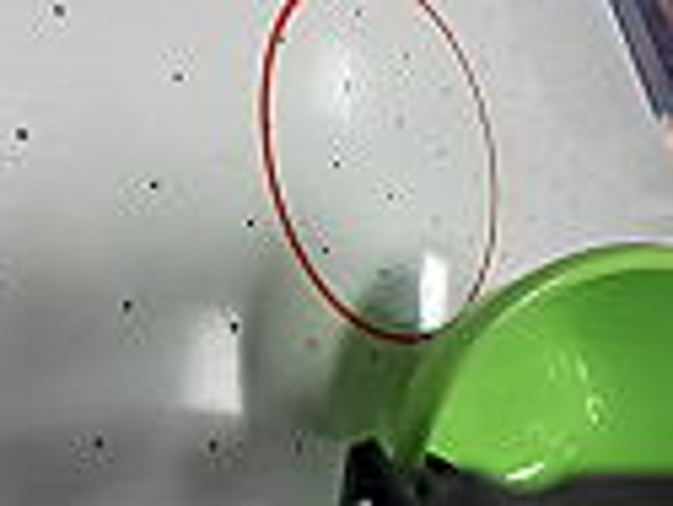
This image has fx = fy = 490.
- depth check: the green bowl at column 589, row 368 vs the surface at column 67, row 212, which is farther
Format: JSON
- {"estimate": "green bowl at column 589, row 368"}
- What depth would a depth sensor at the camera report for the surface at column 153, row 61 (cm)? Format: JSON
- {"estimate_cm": 10.2}
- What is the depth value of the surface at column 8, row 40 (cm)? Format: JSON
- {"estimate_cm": 8.3}
